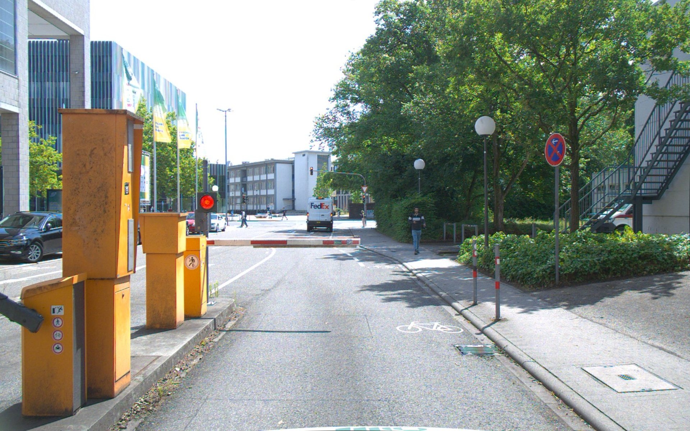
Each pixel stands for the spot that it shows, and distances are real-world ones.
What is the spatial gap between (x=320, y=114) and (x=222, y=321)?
43.2m

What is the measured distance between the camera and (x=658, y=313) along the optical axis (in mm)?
7862

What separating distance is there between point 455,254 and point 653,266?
947 centimetres

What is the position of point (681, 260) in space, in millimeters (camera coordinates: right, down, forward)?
(6257, 871, 10960)

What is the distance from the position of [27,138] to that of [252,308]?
54.4ft

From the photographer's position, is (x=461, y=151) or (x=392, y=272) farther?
(x=461, y=151)

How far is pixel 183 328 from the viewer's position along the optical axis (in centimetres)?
694

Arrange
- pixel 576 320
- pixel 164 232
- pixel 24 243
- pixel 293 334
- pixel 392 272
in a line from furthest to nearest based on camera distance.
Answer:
pixel 24 243, pixel 392 272, pixel 576 320, pixel 293 334, pixel 164 232

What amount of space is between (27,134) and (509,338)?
20.4 meters

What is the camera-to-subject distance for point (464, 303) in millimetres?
9761

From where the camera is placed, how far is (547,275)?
11.0 meters

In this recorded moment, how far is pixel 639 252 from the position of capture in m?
11.0

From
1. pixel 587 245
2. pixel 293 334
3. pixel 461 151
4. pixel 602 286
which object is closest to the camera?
pixel 293 334

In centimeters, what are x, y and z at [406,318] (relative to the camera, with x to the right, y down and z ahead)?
(83, 150, 854)

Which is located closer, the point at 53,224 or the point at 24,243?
the point at 53,224

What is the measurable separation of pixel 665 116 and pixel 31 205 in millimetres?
22402

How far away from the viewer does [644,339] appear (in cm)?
665

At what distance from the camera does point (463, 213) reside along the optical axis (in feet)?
117

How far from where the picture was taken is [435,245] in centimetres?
2541

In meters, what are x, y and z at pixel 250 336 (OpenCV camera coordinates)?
(-1.24, 1.48, 7.22)

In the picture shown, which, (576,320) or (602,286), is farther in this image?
(602,286)

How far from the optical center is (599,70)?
11983mm

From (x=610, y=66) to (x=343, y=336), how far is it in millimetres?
7801
